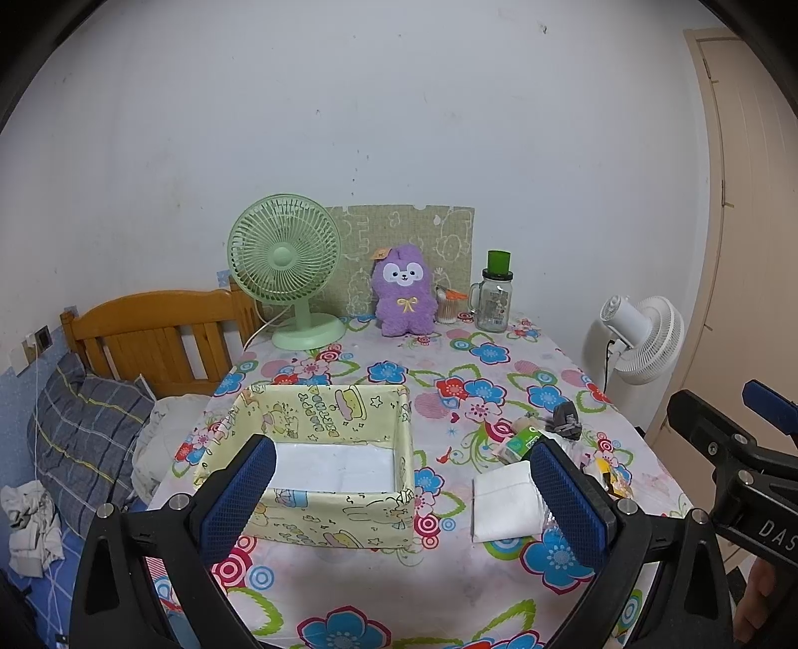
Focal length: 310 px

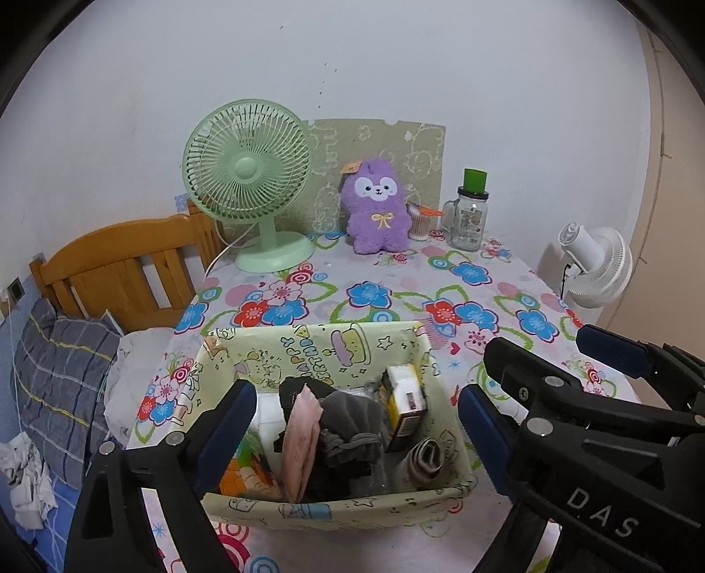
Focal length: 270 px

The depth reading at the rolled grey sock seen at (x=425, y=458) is five inches.
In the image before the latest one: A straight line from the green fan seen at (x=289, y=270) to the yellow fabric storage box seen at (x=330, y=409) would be twelve inches long.
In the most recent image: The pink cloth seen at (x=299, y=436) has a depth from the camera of six inches.
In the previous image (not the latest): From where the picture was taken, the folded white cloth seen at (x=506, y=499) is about eleven inches away.
